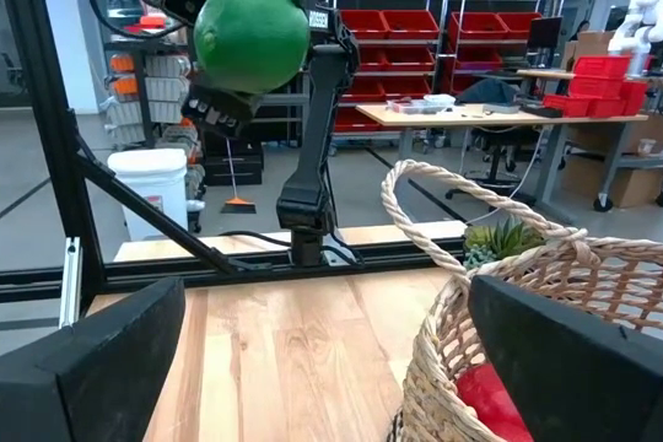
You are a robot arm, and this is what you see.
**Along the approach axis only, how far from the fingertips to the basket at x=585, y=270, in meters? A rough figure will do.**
0.22 m

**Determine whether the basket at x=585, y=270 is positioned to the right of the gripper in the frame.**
Yes

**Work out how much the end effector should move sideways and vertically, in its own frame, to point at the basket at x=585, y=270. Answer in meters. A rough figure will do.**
0.25 m to the right / 0.11 m down

